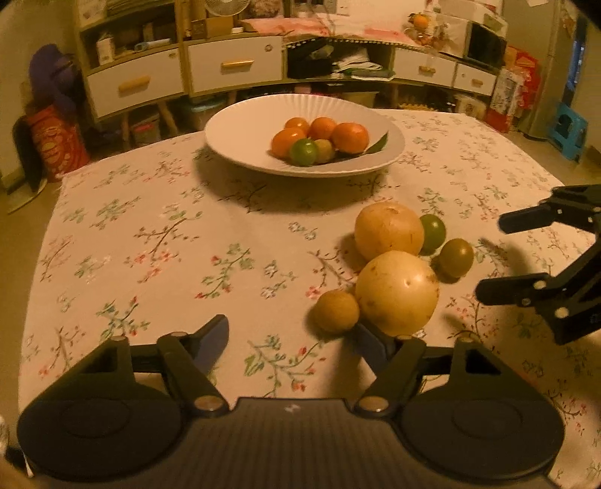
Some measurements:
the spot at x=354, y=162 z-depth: 254 mm
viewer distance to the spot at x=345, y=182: 270 mm
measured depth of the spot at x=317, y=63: 947 mm
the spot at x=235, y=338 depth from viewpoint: 158 mm
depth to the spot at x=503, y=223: 190 mm
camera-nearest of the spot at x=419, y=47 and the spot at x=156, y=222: The spot at x=156, y=222
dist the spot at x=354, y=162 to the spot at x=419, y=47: 1323 mm
